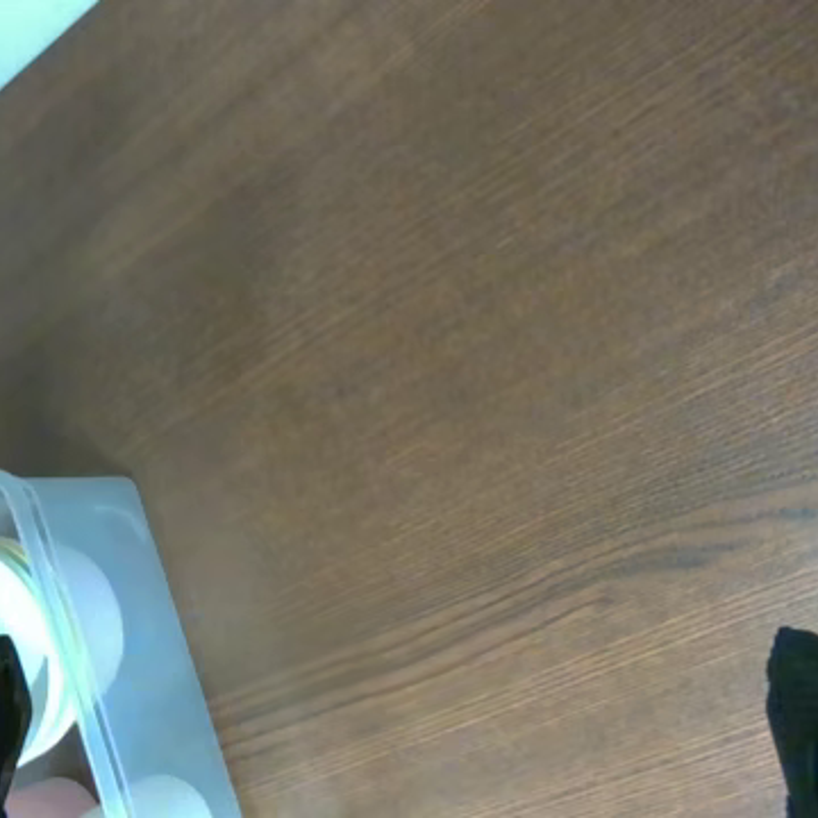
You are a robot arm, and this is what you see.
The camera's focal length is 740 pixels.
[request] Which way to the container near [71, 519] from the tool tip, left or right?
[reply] left
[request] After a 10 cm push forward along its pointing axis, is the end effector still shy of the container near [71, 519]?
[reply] yes
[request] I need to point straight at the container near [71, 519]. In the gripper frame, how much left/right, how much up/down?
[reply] 15.0 cm to the left; 12.5 cm down
